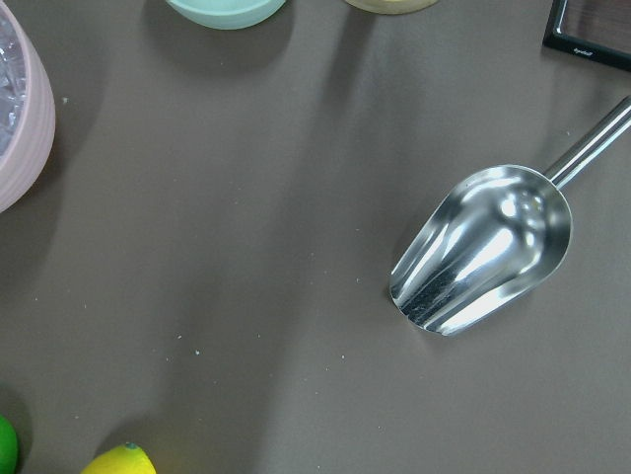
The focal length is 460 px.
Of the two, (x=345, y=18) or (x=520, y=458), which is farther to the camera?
(x=345, y=18)

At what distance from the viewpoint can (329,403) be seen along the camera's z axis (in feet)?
1.192

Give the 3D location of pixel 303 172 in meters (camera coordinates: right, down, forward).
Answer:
(-0.012, -0.054, 0.388)

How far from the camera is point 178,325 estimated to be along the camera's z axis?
37.1cm

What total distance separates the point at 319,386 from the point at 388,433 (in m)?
0.065

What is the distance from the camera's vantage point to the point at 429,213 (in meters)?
0.385

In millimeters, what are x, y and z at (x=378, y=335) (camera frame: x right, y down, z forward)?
(50, 81, 371)

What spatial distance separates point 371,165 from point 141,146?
19.7 centimetres

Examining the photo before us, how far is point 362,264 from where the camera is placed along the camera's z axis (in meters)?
0.378

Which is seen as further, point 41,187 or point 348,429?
point 41,187

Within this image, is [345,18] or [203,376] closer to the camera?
[203,376]

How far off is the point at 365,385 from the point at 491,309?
0.116 metres

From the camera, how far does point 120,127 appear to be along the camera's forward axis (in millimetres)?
392

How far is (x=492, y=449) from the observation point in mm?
359

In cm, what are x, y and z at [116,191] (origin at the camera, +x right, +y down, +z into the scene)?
(-16.9, -3.7, 38.5)

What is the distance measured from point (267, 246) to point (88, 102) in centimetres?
20.1

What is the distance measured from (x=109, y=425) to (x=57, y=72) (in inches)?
11.90

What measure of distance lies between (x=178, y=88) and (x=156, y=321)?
200mm

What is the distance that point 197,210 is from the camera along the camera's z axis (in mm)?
383

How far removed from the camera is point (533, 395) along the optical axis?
0.365 meters

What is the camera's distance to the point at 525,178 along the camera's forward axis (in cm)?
35.0
